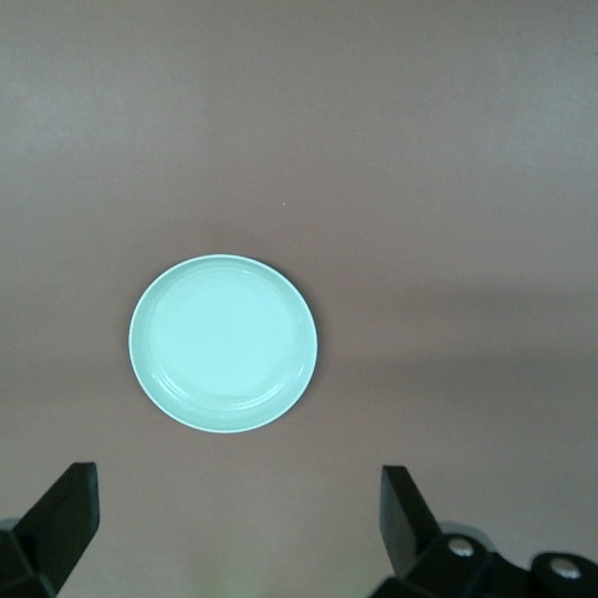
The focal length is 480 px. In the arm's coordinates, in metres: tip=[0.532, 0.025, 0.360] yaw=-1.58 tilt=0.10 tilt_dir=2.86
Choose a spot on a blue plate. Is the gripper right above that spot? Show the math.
Blue plate: pixel (221, 329)
Spot straight below the gripper: (270, 287)
Gap right in the picture: about -0.056 m
Gap up in the picture: about -0.048 m
Picture right, in the arm's axes = (cos(yaw), sin(yaw)) = (cos(-1.58), sin(-1.58)) = (-0.009, -1.000)
Picture up, in the arm's axes = (-sin(yaw), cos(yaw)) = (1.000, -0.009)
Move = gap right * picture right + gap up * picture up = -0.056 * (-0.009, -1.000) + (-0.048) * (1.000, -0.009) = (-0.047, 0.056) m
Target = tip + move = (0.532, 0.025) + (-0.047, 0.056) = (0.485, 0.081) m
Length of the move = sqrt((-0.047)^2 + 0.056^2) = 0.073 m
Lined up (within 0.02 m)? 0.073 >= 0.02, so no
